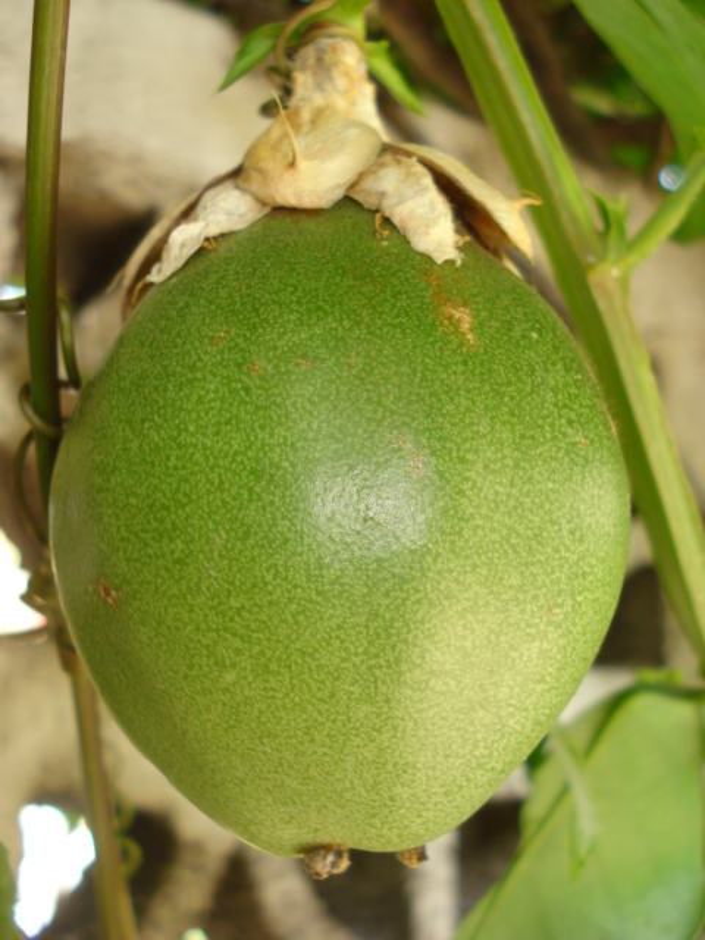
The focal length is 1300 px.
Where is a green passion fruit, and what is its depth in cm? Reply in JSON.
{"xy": [337, 530], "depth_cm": 12.4}
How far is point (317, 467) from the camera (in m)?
0.125
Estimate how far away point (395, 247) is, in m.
0.140
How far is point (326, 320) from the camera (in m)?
0.131
